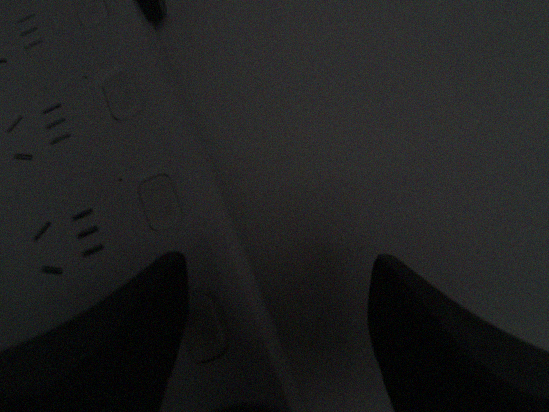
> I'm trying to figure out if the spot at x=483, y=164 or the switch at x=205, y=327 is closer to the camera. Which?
the switch at x=205, y=327
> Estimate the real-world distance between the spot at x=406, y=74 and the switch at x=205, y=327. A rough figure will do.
about 11 cm
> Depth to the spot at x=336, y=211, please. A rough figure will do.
about 15 cm
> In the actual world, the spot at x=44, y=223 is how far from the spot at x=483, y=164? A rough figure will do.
about 15 cm
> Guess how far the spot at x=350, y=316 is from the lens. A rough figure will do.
about 14 cm
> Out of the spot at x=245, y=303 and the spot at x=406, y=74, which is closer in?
the spot at x=245, y=303
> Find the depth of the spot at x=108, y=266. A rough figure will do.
about 13 cm
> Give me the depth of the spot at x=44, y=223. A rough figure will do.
about 14 cm
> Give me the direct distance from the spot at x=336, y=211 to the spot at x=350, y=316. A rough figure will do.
about 4 cm
